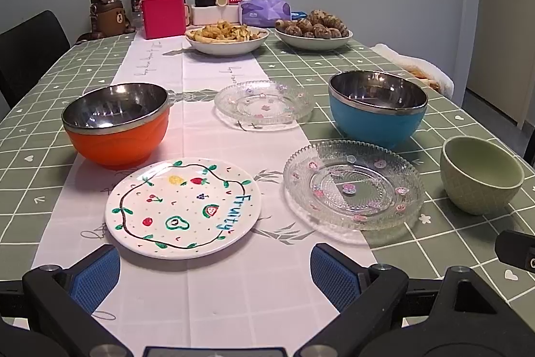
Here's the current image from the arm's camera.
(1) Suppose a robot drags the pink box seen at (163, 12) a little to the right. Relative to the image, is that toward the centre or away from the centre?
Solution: toward the centre
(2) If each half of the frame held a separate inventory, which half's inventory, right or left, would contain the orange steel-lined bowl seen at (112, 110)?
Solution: left
